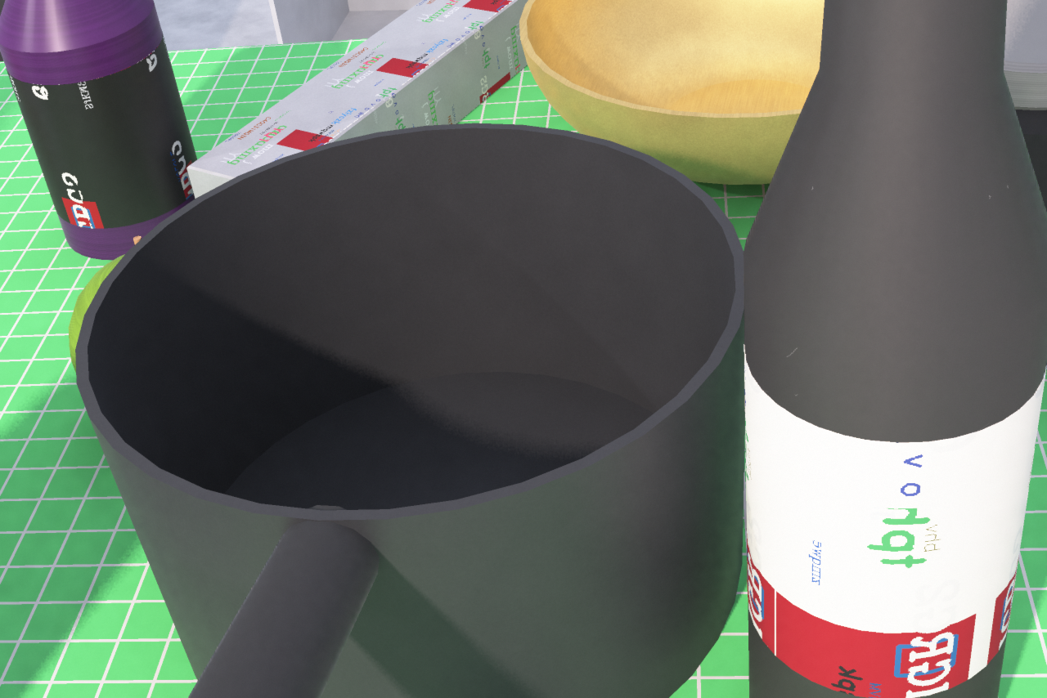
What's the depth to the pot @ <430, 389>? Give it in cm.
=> It's about 48.1 cm away.
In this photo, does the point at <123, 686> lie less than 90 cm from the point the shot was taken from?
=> yes
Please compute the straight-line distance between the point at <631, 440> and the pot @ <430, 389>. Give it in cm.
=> 17.8 cm or so.
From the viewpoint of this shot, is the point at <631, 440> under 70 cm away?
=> yes
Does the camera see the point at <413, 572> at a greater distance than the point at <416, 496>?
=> no
